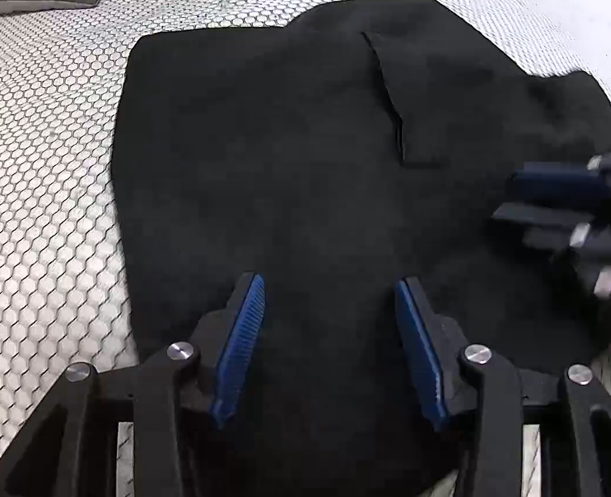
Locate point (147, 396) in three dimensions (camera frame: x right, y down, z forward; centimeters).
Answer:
(-3.1, 3.0, 6.3)

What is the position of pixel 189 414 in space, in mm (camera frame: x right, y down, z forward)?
(-23, 34, 64)

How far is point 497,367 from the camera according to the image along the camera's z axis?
2.72 inches

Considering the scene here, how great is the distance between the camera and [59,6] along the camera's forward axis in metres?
0.305

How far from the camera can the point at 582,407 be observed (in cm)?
5.2

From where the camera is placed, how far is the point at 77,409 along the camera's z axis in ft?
0.189

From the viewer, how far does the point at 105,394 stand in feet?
0.219

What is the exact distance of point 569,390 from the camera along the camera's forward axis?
5.7cm

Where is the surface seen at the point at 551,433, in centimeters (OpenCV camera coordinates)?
(5.1, 4.3, 5.7)

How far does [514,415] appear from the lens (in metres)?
0.055

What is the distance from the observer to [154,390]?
64 mm

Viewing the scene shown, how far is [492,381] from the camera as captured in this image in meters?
0.065
